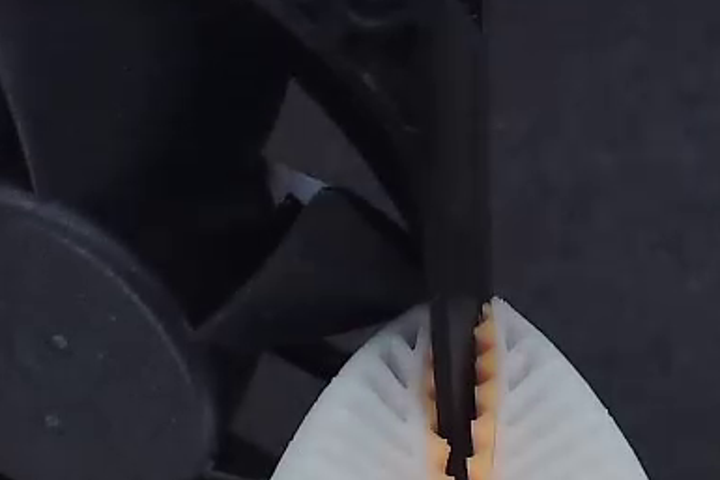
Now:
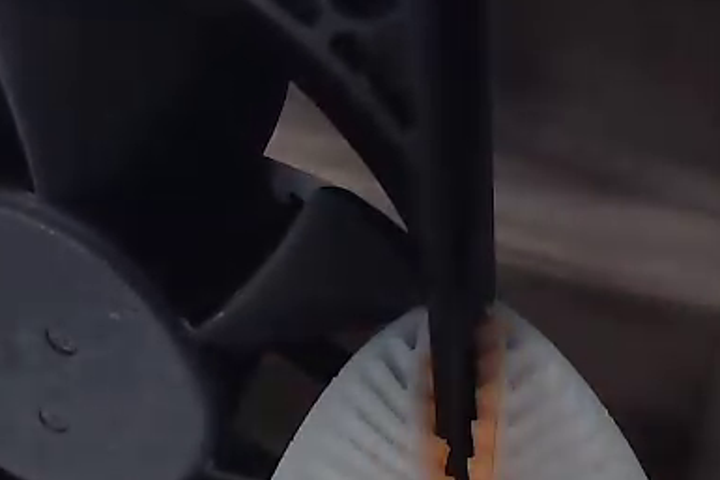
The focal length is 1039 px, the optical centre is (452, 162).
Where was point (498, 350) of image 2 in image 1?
moved
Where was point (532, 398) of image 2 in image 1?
moved
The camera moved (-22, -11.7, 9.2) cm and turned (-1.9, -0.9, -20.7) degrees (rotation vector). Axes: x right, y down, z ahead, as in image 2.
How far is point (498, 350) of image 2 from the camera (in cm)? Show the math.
In image 1: it moved, so can't triangulate
Estimated depth ≈ 12.7 cm
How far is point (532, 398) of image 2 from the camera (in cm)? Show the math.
In image 1: it moved, so can't triangulate
Estimated depth ≈ 12.2 cm
